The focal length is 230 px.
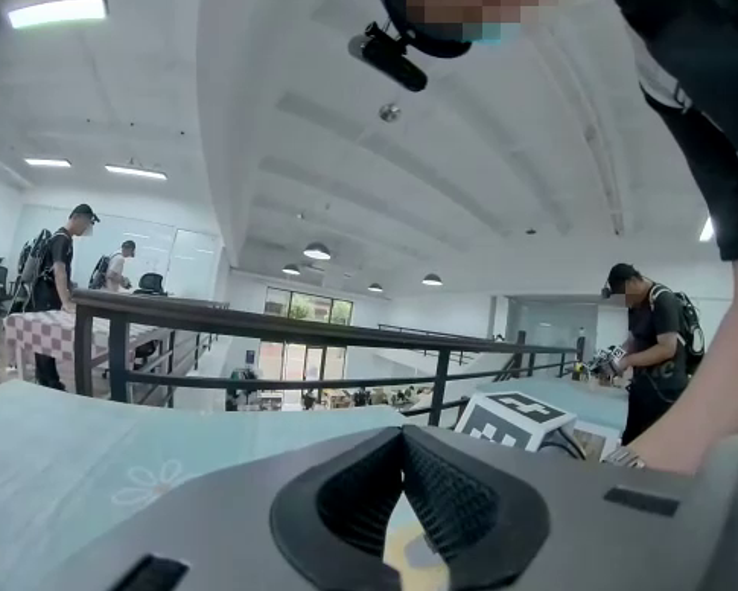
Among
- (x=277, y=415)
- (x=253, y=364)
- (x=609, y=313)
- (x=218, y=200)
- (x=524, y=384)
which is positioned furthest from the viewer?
(x=253, y=364)

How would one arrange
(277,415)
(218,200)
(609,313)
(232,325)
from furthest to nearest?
(609,313), (218,200), (232,325), (277,415)

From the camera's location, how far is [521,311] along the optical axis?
522.7 centimetres

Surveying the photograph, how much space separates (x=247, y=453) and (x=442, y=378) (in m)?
1.06

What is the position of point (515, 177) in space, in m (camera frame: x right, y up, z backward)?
(2.348, 2.031, -3.163)

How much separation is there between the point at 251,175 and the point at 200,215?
124.7 cm

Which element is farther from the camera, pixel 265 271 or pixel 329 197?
pixel 265 271

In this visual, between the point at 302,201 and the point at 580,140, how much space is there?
5.11m

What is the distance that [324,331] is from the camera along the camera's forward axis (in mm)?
883

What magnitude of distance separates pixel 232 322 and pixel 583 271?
233.17 inches

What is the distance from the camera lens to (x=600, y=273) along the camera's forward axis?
3.43 metres

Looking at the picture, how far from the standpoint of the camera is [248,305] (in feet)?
19.92

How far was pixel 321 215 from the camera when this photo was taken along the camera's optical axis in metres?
5.48

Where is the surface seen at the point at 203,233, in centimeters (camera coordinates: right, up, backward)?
(-339.9, 129.7, -423.8)

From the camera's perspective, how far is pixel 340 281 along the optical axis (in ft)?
22.96

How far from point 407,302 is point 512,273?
10.089ft

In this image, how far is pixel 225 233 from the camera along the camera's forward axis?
3.75 m

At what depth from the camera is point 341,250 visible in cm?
686.1

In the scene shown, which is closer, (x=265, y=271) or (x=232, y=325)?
(x=232, y=325)

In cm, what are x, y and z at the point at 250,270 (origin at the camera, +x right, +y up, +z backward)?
(-332.2, 73.3, -620.8)

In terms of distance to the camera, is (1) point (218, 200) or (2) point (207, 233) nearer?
(1) point (218, 200)

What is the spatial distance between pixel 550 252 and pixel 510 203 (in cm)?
163.2

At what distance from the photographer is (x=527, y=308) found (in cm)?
512.6
